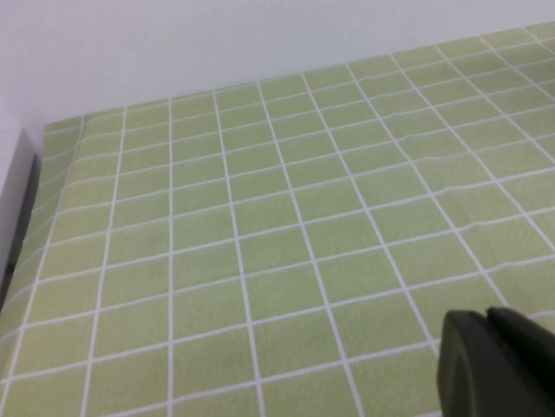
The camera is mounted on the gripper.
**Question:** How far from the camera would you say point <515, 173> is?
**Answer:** ~423 mm.

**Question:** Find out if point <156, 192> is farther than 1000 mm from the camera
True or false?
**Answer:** False.

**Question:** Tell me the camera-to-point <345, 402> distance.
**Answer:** ~286 mm.

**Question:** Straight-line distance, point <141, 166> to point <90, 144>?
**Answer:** ~91 mm.

